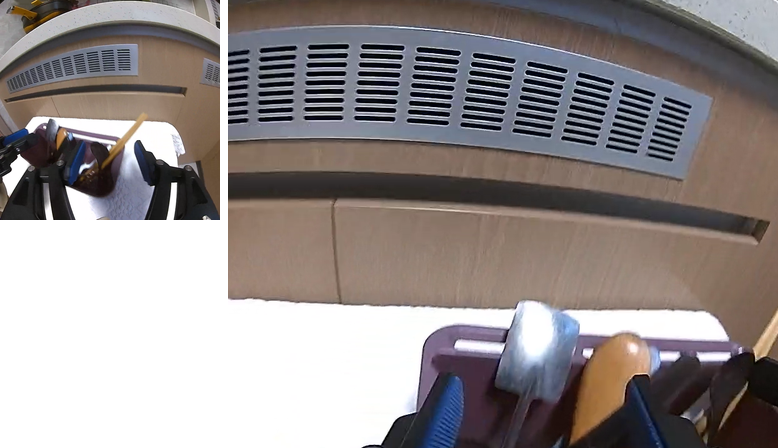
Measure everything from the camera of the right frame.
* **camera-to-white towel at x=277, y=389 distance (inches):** 9
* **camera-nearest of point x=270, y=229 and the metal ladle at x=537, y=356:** metal ladle at x=537, y=356
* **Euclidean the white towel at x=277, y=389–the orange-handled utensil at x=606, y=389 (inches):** 9
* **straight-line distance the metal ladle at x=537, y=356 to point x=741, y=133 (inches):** 11
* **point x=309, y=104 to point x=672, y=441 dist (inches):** 11
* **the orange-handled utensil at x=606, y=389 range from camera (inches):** 6
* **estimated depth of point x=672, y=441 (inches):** 3
